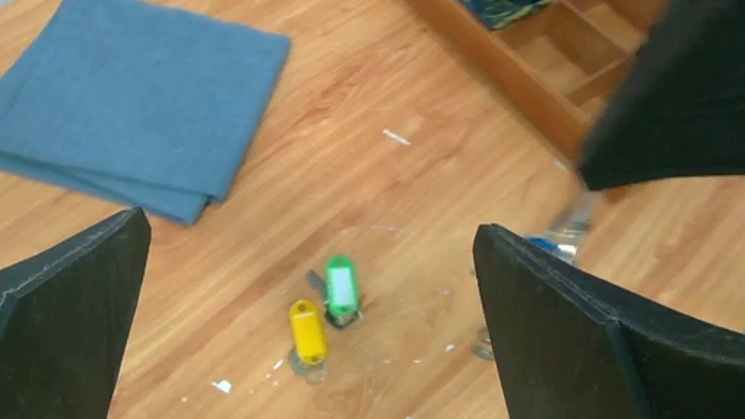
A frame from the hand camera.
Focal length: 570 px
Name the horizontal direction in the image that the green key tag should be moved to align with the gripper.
left
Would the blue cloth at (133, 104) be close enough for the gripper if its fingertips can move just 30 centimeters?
no
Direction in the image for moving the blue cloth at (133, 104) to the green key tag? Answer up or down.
down
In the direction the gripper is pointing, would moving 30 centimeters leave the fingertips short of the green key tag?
no
